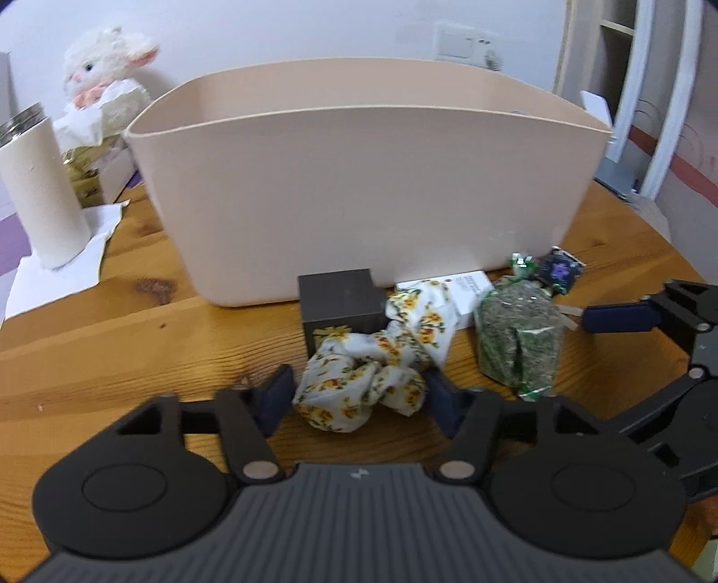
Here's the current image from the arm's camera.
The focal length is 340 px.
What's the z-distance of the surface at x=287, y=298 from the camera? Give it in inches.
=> about 7.8 inches
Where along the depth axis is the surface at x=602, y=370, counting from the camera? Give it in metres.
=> about 0.176 metres
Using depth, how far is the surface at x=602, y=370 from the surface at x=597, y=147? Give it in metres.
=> about 0.141 metres
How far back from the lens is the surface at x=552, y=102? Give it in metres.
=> about 0.220 metres
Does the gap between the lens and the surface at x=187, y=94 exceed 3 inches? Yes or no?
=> yes
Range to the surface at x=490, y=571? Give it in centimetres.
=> about 3.4 centimetres
